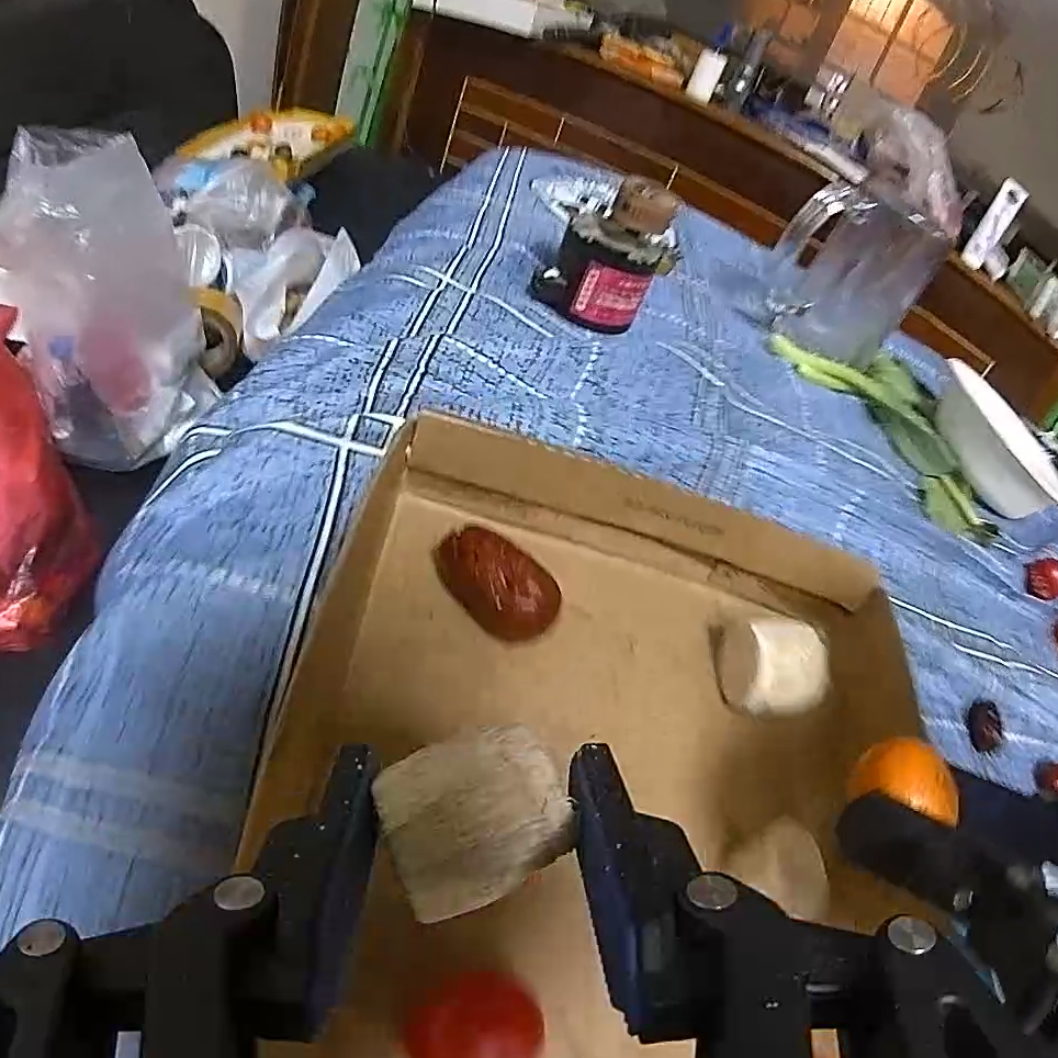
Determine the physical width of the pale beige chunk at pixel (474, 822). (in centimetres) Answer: ~3.2 cm
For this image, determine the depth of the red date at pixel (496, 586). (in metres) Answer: ~0.207 m
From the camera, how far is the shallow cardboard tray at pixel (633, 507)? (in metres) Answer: ~0.239 m
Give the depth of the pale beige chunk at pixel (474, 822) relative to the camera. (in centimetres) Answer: ~10.6 cm
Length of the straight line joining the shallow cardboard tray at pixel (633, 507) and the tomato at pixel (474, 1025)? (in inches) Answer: ~7.0 in
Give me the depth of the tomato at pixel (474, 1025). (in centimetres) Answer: ~12.6 cm
